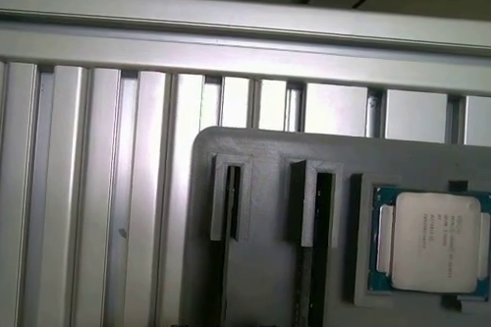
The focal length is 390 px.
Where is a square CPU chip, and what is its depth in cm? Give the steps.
Pixel: (431, 237)
Opposite edges: (372, 238), (489, 244)
Size in pixels = sqrt((489 - 372)^2 + (244 - 238)^2) = 117 px
Real size: about 5.2 cm
Distance = focal length * real size / size in pixels = 390 * 5.2 / 117 = 17.3 cm
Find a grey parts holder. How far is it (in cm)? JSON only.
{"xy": [308, 183], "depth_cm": 15.5}
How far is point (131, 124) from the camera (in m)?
0.187
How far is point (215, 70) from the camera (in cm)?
18.5
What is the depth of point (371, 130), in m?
0.188
